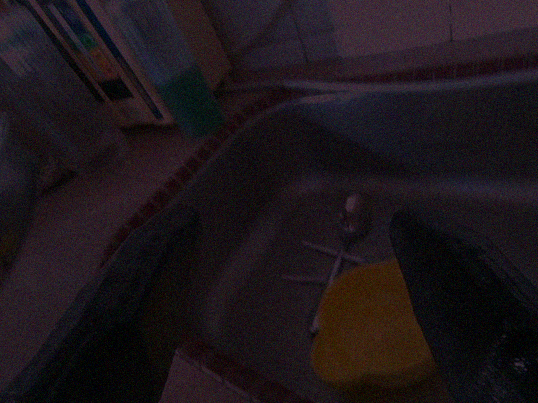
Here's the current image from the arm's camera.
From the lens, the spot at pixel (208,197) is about 40 cm away.
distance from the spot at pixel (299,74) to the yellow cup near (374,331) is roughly 33 cm
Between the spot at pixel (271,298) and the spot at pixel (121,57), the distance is 34 cm.
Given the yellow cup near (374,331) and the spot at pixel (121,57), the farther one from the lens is the spot at pixel (121,57).
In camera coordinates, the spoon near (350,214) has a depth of 43 cm.
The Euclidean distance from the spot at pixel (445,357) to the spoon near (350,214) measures 36 cm.
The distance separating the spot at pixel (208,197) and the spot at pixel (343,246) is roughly 17 cm.
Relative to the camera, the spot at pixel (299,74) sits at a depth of 45 cm.
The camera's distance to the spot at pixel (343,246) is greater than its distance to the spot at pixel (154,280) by 34 cm.
